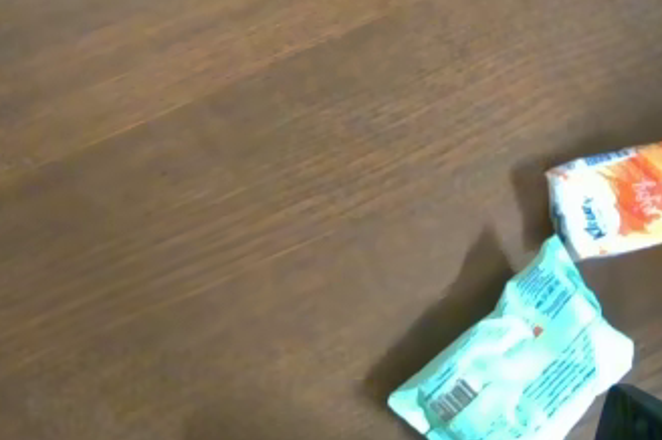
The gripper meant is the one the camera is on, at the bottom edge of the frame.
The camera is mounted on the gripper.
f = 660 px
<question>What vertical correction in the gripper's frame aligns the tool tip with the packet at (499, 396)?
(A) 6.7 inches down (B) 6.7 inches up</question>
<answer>(A) 6.7 inches down</answer>
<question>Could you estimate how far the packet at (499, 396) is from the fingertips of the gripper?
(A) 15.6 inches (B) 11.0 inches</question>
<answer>(B) 11.0 inches</answer>
